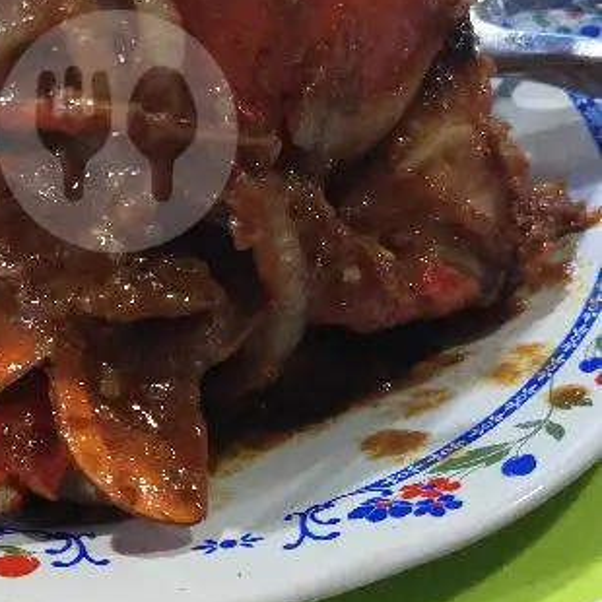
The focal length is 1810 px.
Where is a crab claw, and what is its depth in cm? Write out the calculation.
Position in the image: (134, 426)
Opposite edges: (74, 344), (193, 523)
Apparent size = √((193 − 74)² + (523 − 344)²) = 215 px
Real size ≈ 4.1 cm
Depth = focal length × real size / apparent size = 1810 × 4.1 / 215 = 34.5 cm
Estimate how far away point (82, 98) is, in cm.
34.3
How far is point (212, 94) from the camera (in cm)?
35.2
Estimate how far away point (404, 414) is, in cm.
36.5
